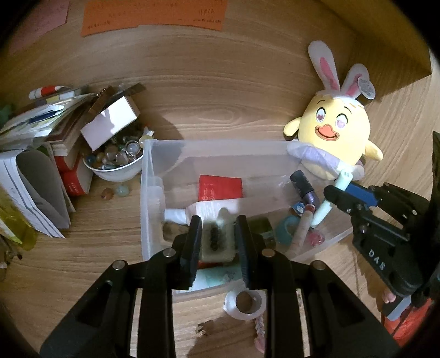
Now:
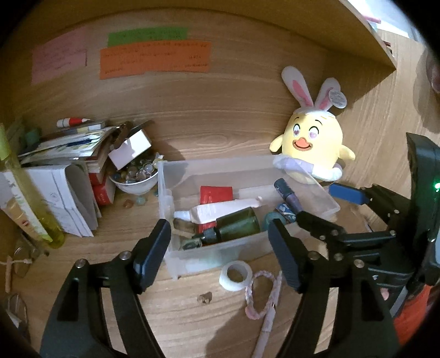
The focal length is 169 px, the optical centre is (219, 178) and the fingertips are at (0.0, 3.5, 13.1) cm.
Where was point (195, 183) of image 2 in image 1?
[194, 168]
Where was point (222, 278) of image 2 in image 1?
[227, 304]
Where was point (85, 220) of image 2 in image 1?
[51, 219]
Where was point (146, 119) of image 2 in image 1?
[135, 83]
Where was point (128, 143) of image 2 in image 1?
[106, 114]
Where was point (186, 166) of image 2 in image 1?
[181, 146]
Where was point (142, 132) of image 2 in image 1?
[126, 100]
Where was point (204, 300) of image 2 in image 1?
[204, 330]
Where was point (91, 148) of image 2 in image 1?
[50, 124]
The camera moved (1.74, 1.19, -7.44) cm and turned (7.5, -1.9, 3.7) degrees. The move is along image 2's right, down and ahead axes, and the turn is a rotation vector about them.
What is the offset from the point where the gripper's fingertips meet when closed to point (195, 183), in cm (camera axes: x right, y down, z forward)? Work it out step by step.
Same point in image 1: (194, 168)
Lens distortion: small
Corrected for the turn = (194, 168) rotated by (-7.5, 1.9, -3.7) degrees = (200, 192)
Shift in y = 192 - 183 = 9 px, too small to triangulate
Depth by eye ≈ 30.3 cm
Right of the camera = (x - centre x) · depth / focal length = (195 - 219) · 30.3 / 169 = -4.3 cm
Down from the camera = (y - centre y) · depth / focal length = (183 - 178) · 30.3 / 169 = 0.9 cm
Offset = (right, down, depth) - fingertips = (-4.3, 0.9, 30.3) - (0.0, 3.5, 13.1) = (-4.3, -2.6, 17.2) cm
Between the fingers? no
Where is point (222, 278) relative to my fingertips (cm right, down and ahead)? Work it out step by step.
Same point in image 1: (227, 304)
Lens distortion: too large to triangulate
Depth by eye ≈ 17.8 cm
Right of the camera ≈ 0.3 cm
Down from the camera ≈ 12.0 cm
Offset = (right, down, depth) - fingertips = (0.3, 12.0, 17.8) - (0.0, 3.5, 13.1) = (0.3, 8.5, 4.7) cm
Between the fingers? no
